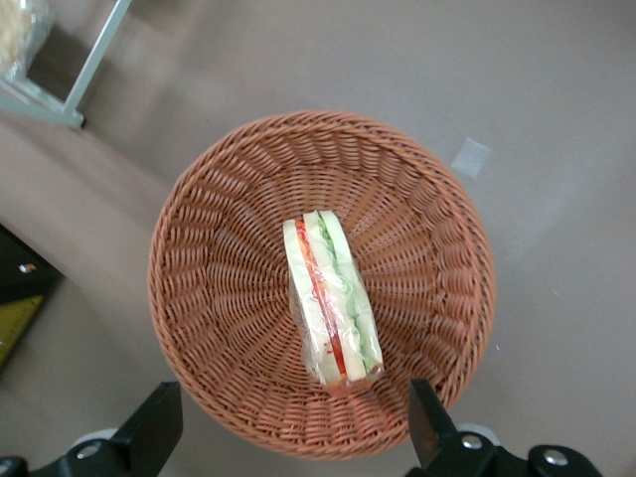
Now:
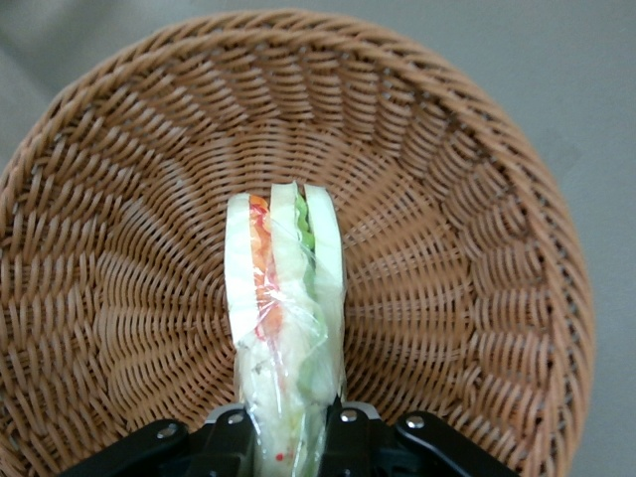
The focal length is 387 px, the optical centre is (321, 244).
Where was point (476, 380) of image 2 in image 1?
[443, 298]
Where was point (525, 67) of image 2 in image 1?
[446, 103]
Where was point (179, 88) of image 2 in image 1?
[241, 162]
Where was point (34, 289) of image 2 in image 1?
[180, 293]
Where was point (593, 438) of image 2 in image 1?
[519, 320]
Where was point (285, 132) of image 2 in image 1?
[306, 172]
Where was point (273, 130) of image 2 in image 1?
[298, 172]
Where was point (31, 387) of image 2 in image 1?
[192, 347]
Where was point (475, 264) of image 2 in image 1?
[432, 232]
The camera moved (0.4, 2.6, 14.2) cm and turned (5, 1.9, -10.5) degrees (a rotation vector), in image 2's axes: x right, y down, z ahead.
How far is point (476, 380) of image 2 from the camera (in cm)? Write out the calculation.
Same point in image 1: (443, 298)
Lens distortion: small
Without the rotation = (443, 298) rotated by (-5, -1.9, 10.5) degrees = (416, 353)
Disparity in x = 416 - 476 = -60 px
Pixels from centre = 416 - 321 = 95 px
Depth = (focal length * move right - pixels from centre * move ahead) / disparity = (387 * 0.4 - 95 * 14.2) / (-60) = (154.8 - 1349) / (-60) = -1194.2 / (-60) = 19.9 cm
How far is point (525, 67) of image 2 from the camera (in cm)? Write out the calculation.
Same point in image 1: (446, 103)
Lens distortion: small
Without the rotation = (446, 103) rotated by (-5, -1.9, 10.5) degrees = (449, 164)
Disparity in y = 164 - 67 = 97 px
Pixels from centre = 164 - 244 = -80 px
Depth = (focal length * move down - pixels from centre * move ahead) / disparity = (387 * 2.6 - (-80) * 14.2) / 97 = (1006.2 - (-1136)) / 97 = 2142.2 / 97 = 22.1 cm
